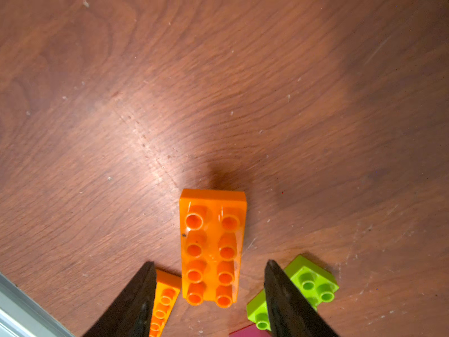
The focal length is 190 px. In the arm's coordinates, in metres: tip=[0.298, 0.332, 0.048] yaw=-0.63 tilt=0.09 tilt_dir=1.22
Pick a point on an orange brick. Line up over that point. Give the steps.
Orange brick: at (211, 233)
Where the gripper would land: (213, 268)
Gap right in the picture ≈ -0.002 m
Gap up in the picture ≈ 0.020 m
Picture right, in the arm's axes = (cos(yaw), sin(yaw)) = (cos(-0.63), sin(-0.63)) = (0.808, -0.589)
Picture up, in the arm's axes = (-sin(yaw), cos(yaw)) = (0.589, 0.808)
Move = gap right * picture right + gap up * picture up = -0.002 * (0.808, -0.589) + 0.020 * (0.589, 0.808) = (0.010, 0.017) m
New position = tip + move = (0.298, 0.332) + (0.010, 0.017) = (0.308, 0.349) m
Distance to move = sqrt(0.010^2 + 0.017^2) = 0.01972 m
Lined up before moving (within 0.02 m)? 0.01972 < 0.02, so yes
